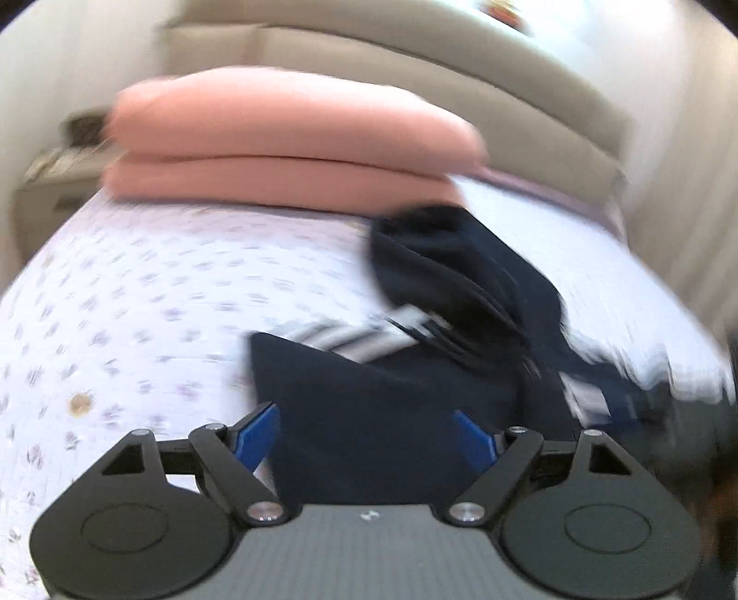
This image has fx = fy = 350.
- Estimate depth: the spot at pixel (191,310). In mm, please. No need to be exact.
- Roughly 280 mm.
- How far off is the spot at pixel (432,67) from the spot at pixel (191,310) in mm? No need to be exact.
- Somewhere around 1019 mm.
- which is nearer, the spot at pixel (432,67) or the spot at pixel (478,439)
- The spot at pixel (478,439) is closer.
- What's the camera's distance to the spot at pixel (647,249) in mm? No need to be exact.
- It's about 1335 mm away.
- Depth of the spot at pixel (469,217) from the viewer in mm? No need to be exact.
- It's 484 mm away.
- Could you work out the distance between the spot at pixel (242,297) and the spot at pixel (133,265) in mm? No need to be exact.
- 139 mm
